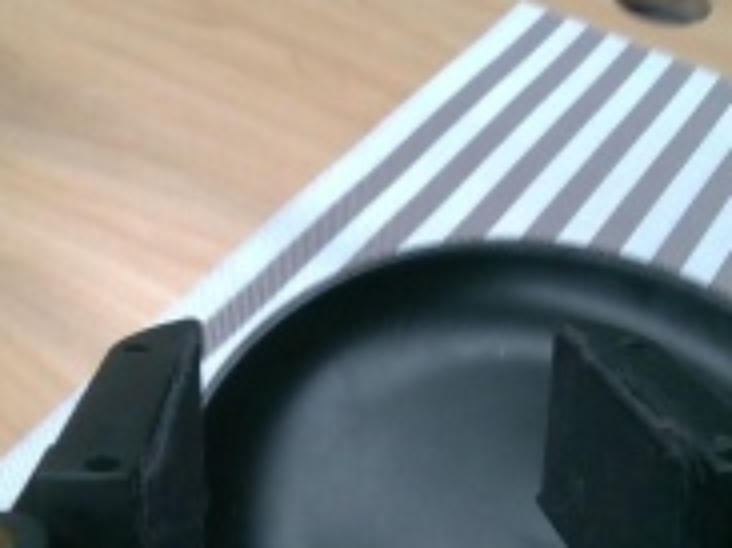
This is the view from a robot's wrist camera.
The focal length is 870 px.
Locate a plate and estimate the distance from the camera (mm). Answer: (458, 506), 256 mm
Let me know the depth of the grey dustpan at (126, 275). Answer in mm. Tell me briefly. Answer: No grey dustpan in view, so I can't say.
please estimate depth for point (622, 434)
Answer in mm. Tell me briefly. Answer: It's 83 mm away.
